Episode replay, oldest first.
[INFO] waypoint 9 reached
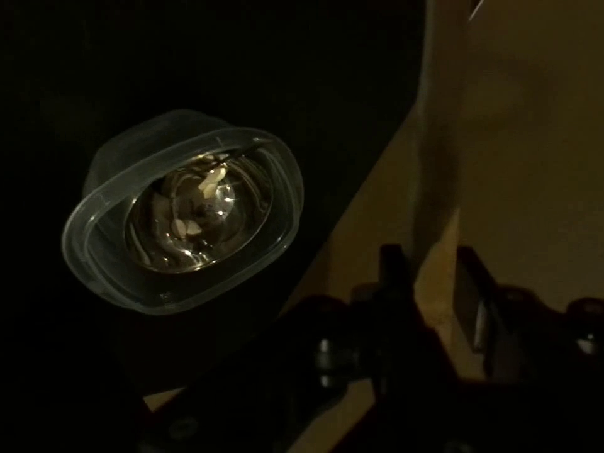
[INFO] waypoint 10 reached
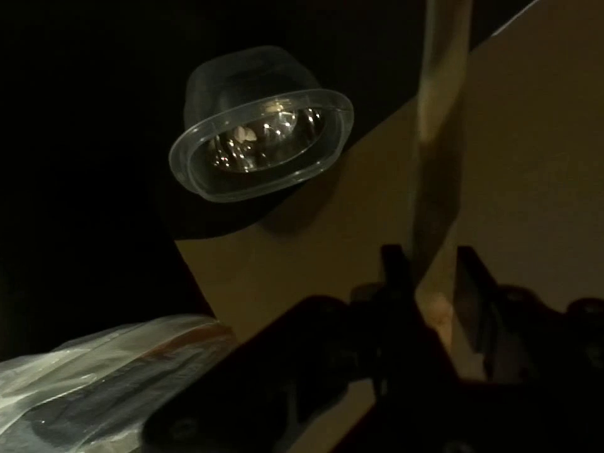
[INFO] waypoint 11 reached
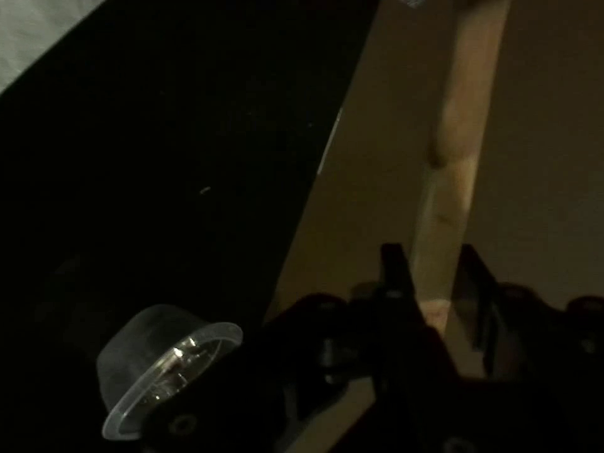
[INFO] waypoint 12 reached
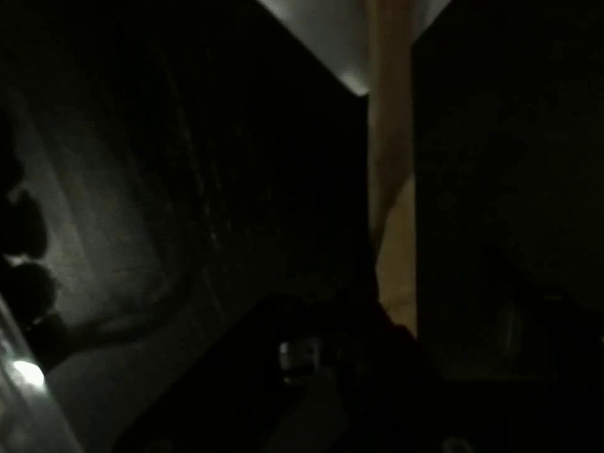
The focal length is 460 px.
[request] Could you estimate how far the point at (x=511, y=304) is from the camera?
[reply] 13.3 cm
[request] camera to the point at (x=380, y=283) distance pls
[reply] 14.6 cm
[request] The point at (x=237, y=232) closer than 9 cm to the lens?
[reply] no
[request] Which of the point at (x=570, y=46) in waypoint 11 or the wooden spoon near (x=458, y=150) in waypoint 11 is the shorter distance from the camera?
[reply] the wooden spoon near (x=458, y=150) in waypoint 11
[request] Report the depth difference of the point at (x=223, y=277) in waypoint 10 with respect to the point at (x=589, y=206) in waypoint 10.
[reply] 44.5 cm
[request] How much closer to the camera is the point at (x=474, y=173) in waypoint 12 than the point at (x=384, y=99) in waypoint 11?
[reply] 35.7 cm
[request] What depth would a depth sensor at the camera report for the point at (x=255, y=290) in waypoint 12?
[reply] 16.7 cm
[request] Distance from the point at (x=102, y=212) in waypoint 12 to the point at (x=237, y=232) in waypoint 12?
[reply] 4.1 cm
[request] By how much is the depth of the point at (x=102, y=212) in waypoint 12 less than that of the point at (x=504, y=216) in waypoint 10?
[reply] 40.1 cm
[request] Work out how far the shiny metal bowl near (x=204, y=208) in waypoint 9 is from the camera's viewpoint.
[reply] 38.2 cm
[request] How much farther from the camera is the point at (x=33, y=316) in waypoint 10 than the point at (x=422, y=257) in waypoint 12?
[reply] 25.1 cm
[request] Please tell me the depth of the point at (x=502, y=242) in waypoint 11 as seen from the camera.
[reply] 45.4 cm
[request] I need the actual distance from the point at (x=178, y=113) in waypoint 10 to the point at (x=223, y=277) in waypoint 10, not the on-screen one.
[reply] 48.8 cm
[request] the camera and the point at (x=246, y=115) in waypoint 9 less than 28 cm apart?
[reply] no
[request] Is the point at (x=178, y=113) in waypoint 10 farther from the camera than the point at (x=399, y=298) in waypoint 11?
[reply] yes
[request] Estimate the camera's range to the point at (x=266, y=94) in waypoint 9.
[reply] 40.6 cm
